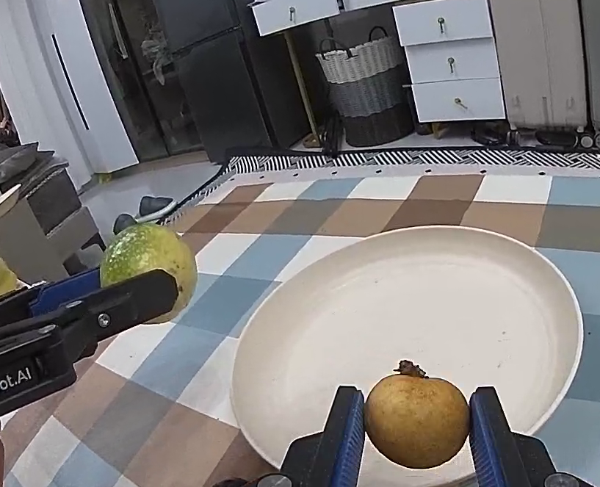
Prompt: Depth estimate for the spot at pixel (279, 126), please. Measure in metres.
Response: About 2.06m

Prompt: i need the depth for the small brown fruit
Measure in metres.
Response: About 0.10m

